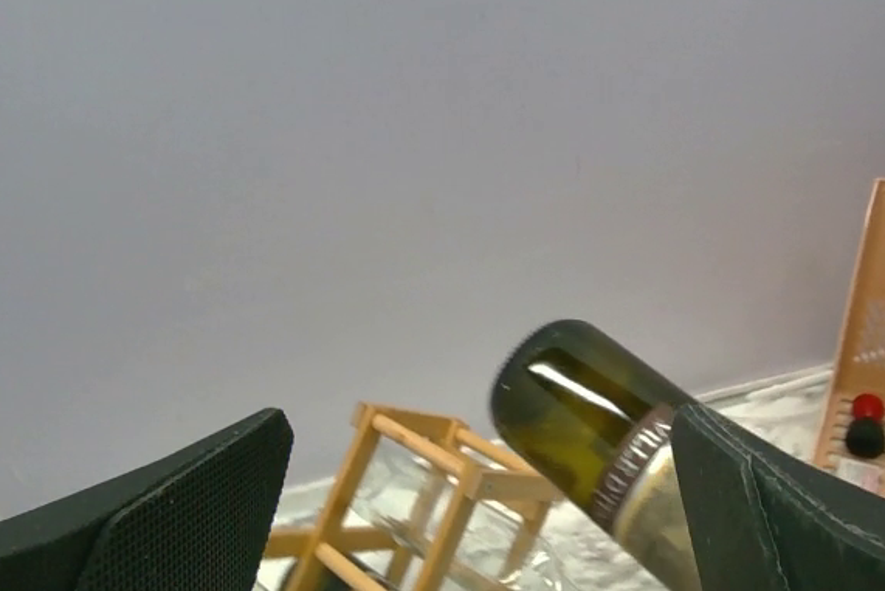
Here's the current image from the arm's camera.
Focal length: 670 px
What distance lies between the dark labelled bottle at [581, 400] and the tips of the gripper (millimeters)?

The gap is 159 millimeters.

